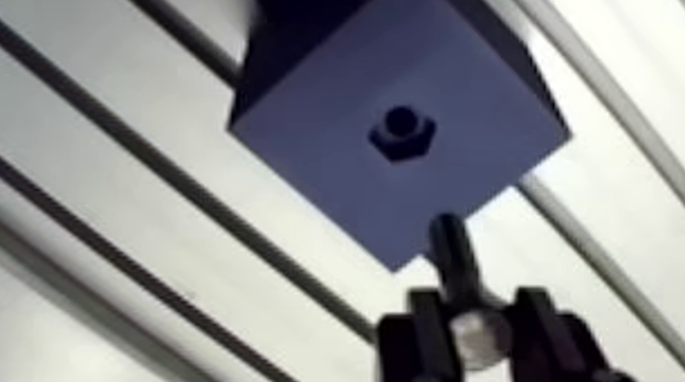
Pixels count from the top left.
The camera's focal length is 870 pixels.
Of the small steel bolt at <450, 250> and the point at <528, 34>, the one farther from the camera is the point at <528, 34>.
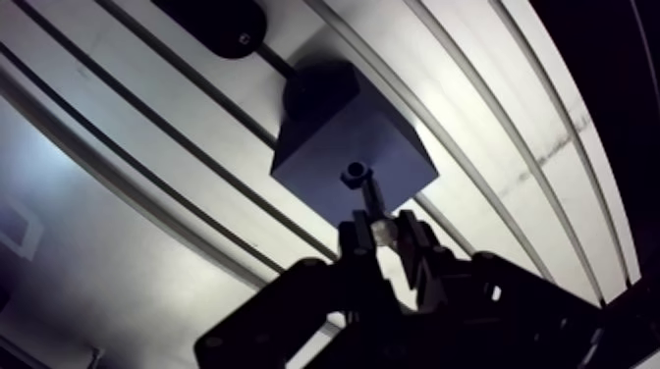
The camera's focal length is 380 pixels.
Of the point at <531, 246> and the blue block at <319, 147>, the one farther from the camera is the point at <531, 246>.
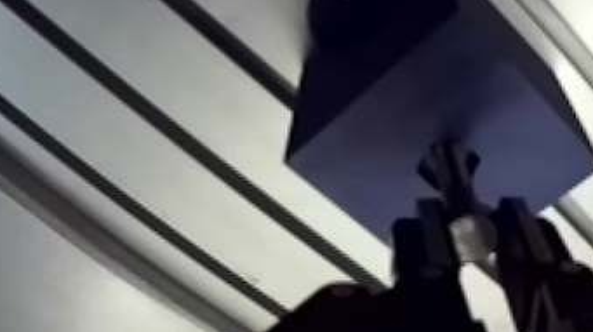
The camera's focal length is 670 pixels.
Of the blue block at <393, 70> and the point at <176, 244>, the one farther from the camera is the point at <176, 244>.
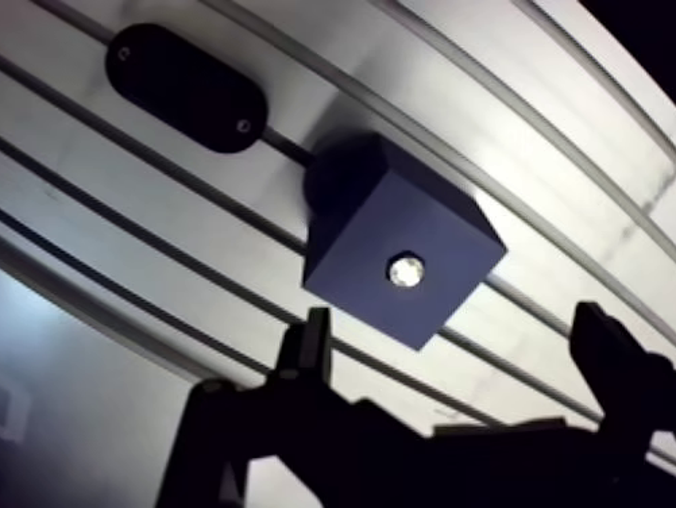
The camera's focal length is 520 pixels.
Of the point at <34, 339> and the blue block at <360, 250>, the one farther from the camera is the point at <34, 339>.
